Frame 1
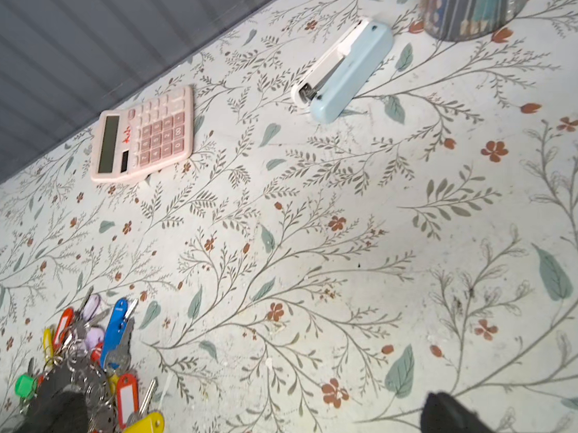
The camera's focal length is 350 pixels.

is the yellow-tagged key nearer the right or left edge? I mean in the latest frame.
left
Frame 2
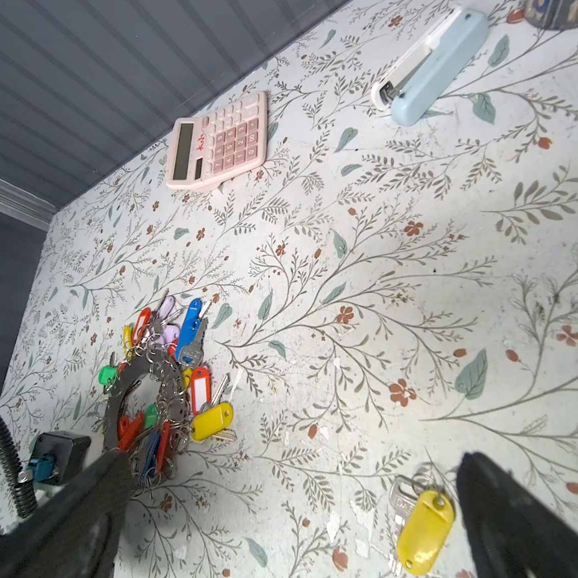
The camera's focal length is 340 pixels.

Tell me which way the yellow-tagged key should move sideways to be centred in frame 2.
left
